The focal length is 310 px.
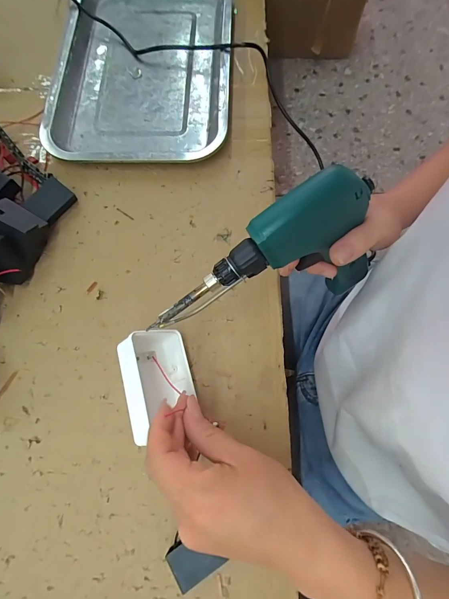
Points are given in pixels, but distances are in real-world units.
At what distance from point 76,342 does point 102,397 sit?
2.39 inches

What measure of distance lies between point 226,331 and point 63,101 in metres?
0.341

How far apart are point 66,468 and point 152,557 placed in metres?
0.103

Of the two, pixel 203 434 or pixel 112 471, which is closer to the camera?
pixel 203 434

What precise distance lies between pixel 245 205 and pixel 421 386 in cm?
24.5

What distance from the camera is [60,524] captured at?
269 millimetres

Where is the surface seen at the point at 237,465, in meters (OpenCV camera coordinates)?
(0.008, 0.103, 0.194)

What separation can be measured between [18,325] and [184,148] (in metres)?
0.259

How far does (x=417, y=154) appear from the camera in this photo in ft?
4.346

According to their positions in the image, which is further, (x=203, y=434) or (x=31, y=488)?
(x=31, y=488)

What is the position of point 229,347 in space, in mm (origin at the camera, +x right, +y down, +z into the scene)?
(6, 46, 301)

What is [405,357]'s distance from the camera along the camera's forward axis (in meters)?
0.196

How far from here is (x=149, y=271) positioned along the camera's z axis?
1.080 feet

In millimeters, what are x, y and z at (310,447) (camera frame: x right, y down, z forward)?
(107, 182, 383)

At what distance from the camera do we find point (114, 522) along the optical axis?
267mm

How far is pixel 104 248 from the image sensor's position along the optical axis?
337 millimetres

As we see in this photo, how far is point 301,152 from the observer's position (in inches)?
52.17

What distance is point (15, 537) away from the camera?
0.269m

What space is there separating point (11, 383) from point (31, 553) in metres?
0.141

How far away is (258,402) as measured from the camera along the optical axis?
28.7cm

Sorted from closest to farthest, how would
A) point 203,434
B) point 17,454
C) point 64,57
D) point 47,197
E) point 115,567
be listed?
point 203,434 < point 115,567 < point 17,454 < point 47,197 < point 64,57

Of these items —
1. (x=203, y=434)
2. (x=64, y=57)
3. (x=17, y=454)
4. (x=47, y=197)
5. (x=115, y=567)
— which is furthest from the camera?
(x=64, y=57)

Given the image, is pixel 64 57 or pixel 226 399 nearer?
pixel 226 399
